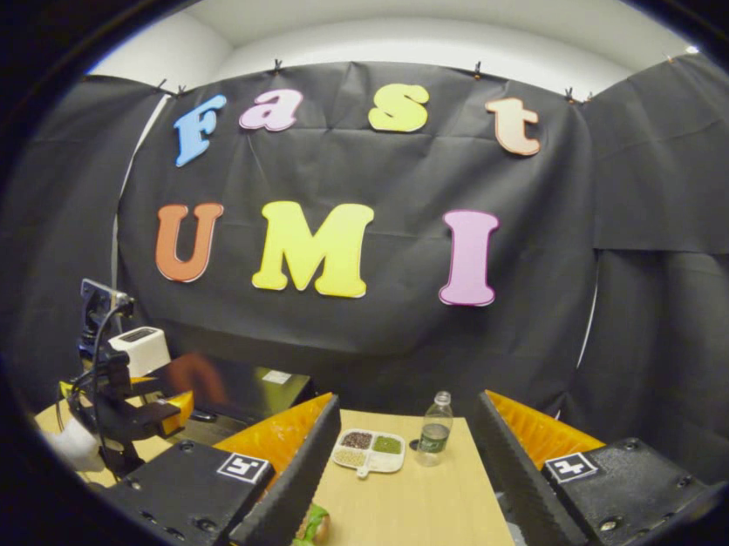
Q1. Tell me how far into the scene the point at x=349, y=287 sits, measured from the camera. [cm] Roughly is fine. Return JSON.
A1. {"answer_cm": 78}

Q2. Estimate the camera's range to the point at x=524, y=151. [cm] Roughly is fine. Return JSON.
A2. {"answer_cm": 70}

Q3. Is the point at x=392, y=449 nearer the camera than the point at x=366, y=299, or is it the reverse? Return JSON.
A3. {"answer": "point at x=392, y=449"}

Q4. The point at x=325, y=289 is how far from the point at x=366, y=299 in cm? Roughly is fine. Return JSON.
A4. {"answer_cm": 12}

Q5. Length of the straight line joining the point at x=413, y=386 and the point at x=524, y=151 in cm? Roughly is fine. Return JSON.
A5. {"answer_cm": 90}

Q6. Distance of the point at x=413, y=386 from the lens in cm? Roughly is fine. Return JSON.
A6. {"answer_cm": 75}

